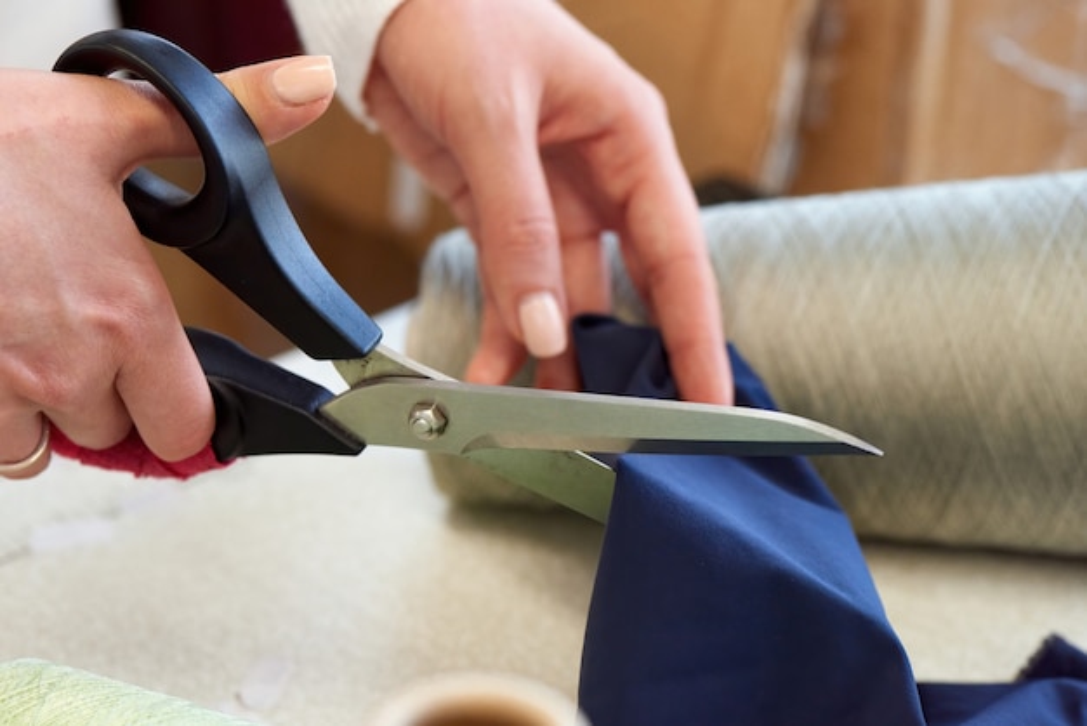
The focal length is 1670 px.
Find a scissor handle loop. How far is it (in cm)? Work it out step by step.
Pixel: (228, 200)
Endpoints: (110, 30), (342, 356)
Size in the image = sqrt((342 - 110)**2 + (356 - 30)**2) = 400 px
Real size ~ 9.8 cm
Distance from the camera = focal length * real size / size in the image = 1670 * 9.8 / 400 = 40.9 cm
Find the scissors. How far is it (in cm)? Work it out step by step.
Pixel: (353, 343)
Endpoints: (61, 65), (874, 454)
Size in the image = sqrt((874 - 61)**2 + (454 - 65)**2) = 901 px
Real size ~ 22.7 cm
Distance from the camera = focal length * real size / size in the image = 1670 * 22.7 / 901 = 42.1 cm
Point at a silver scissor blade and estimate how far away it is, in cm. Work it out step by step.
Pixel: (566, 424)
Endpoints: (322, 409), (874, 450)
Size in the image = sqrt((874 - 322)**2 + (450 - 409)**2) = 554 px
Real size ~ 14.0 cm
Distance from the camera = focal length * real size / size in the image = 1670 * 14.0 / 554 = 42.2 cm
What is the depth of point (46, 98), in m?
0.39
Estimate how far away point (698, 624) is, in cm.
41.4
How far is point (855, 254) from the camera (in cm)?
51.9
